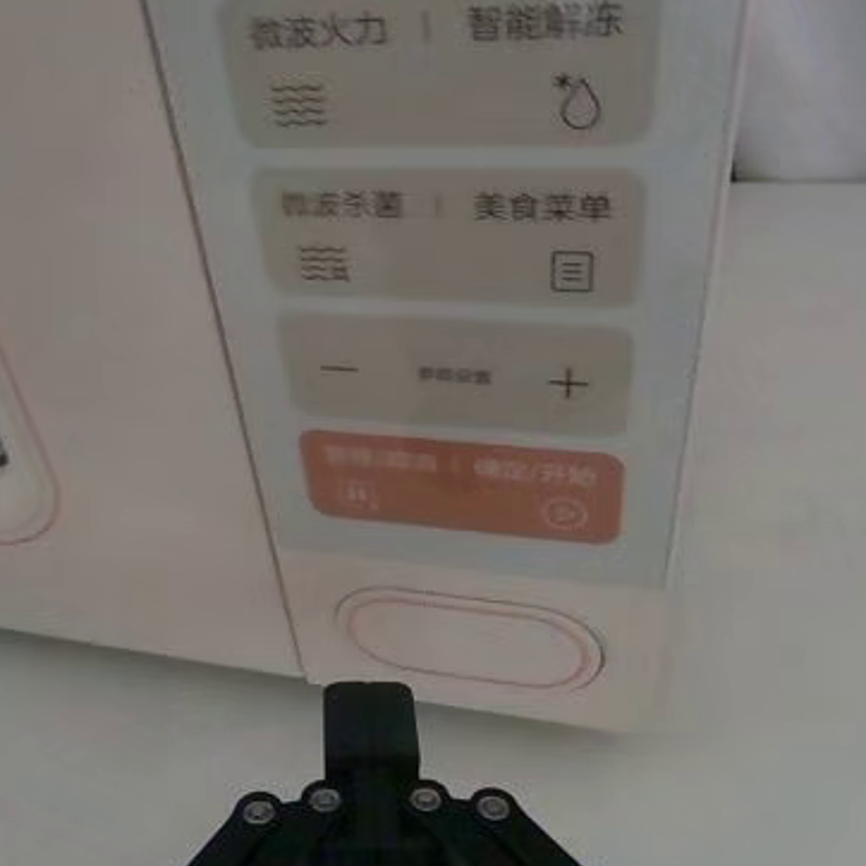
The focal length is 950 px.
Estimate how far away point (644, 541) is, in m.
0.17
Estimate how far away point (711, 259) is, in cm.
13.3
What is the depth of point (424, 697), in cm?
21.7
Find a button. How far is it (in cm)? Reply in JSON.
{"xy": [467, 639], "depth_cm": 20.0}
